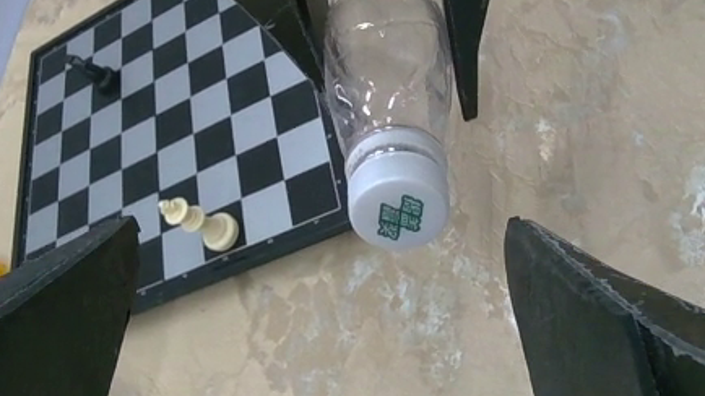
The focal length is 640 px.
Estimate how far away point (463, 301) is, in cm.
36.3
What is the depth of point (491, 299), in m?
0.356
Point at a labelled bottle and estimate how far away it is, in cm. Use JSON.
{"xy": [389, 70], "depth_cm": 20.8}
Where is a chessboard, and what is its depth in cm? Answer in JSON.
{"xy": [211, 120], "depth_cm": 48.3}
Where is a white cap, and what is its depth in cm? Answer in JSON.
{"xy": [397, 185], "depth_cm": 17.8}
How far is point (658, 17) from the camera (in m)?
0.380
